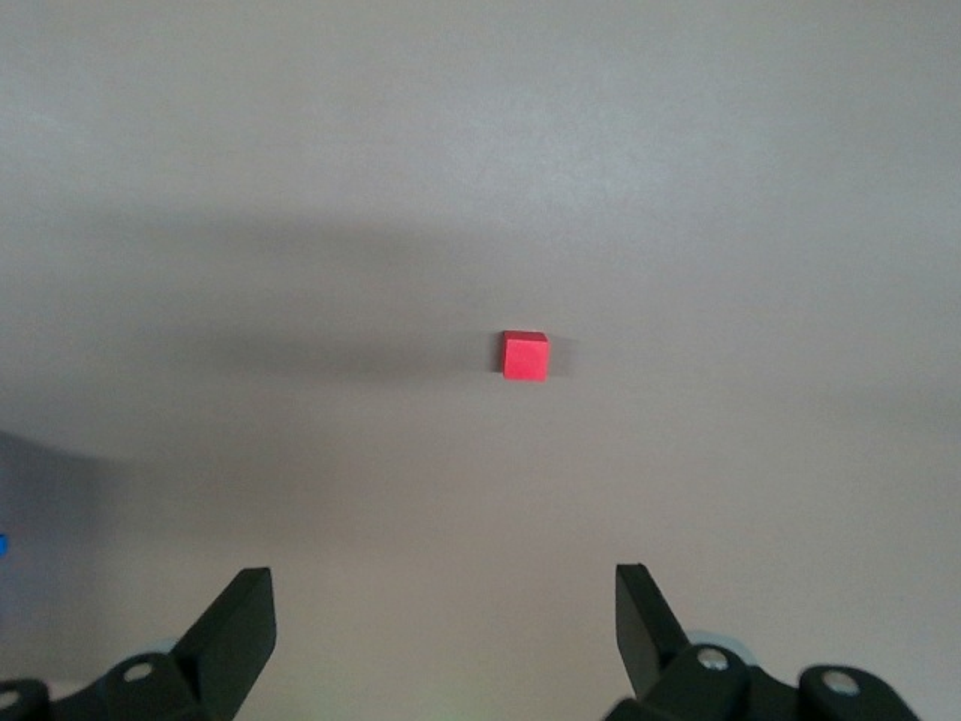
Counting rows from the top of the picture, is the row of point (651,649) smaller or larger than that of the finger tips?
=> larger
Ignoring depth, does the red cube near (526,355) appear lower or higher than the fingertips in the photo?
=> higher
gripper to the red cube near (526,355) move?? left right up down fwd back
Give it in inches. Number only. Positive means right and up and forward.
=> [+1.9, +1.1, +12.9]
